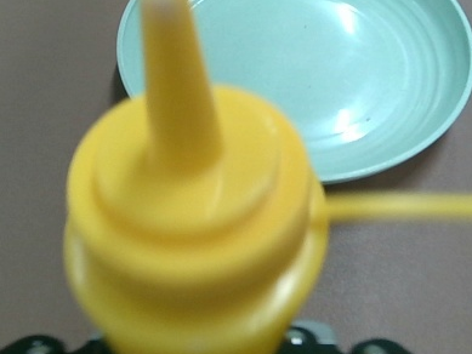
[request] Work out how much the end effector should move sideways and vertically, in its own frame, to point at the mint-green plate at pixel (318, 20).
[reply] right by 2.1in; up by 4.5in
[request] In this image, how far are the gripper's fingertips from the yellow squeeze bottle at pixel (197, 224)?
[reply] 3.2in
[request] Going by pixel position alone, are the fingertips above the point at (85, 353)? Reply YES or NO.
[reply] YES
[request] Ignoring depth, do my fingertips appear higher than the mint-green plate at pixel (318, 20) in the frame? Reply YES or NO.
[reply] NO
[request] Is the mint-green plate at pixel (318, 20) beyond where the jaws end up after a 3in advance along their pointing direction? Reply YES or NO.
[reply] YES
